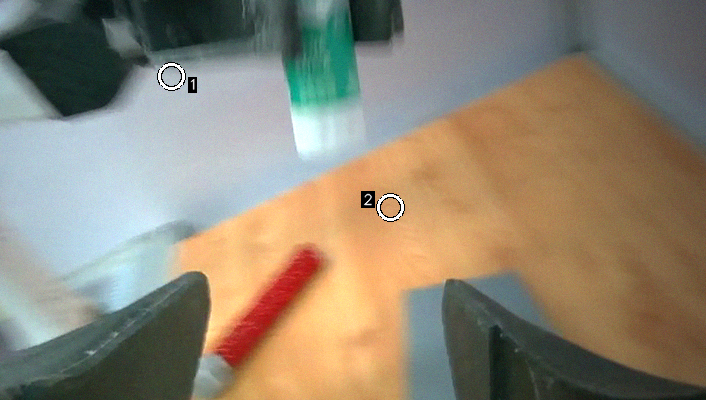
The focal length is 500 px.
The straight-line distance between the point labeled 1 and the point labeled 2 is 0.370 m.
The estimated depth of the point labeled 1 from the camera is 0.728 m.
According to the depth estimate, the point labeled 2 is 0.698 m from the camera.
